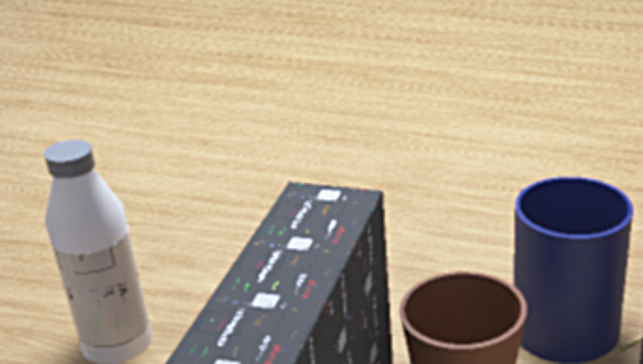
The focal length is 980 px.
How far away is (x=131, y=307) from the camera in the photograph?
0.738 meters

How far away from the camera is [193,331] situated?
49.7 centimetres

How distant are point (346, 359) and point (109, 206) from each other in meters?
0.231

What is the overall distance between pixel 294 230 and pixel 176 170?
17.72 inches

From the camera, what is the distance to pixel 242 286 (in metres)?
0.527

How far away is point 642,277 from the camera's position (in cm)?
78.2

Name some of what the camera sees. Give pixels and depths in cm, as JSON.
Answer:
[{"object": "bottle", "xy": [94, 256], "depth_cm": 70.5}]

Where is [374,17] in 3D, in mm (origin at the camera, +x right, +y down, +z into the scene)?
(72, -219, 1330)

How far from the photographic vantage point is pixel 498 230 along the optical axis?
0.861m

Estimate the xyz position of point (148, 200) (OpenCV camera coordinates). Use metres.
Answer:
(-0.158, 0.019, 0.955)

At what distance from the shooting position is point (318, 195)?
602mm

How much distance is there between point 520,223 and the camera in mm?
672

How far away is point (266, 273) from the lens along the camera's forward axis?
0.535 metres
